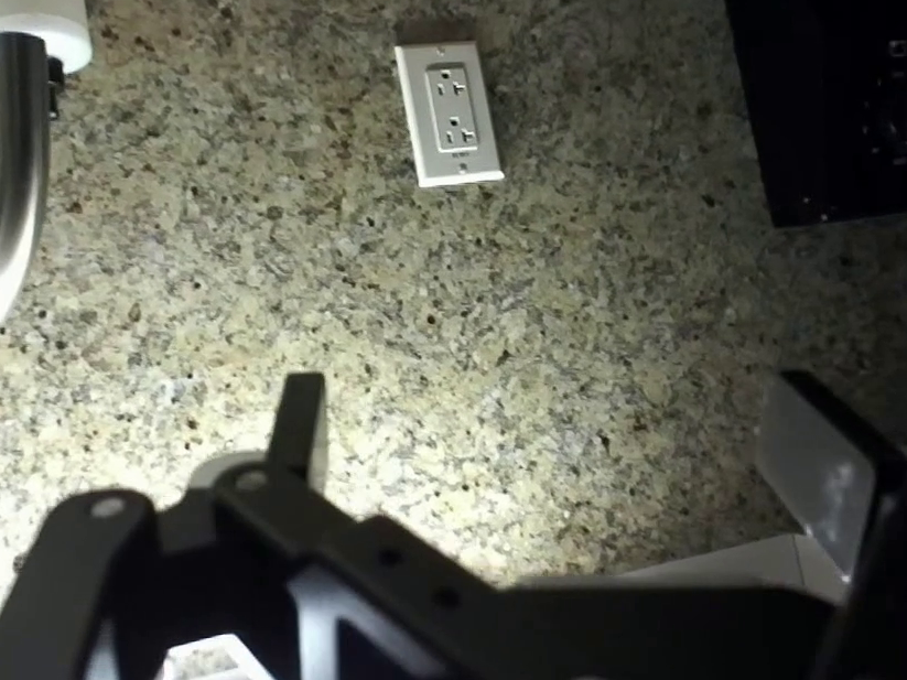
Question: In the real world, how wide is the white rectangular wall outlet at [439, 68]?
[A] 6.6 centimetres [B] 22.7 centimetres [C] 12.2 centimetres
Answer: [A]

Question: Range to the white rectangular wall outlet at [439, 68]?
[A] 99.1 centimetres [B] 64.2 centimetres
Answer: [B]

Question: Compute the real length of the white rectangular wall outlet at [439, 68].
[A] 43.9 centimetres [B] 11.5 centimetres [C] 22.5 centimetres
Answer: [B]

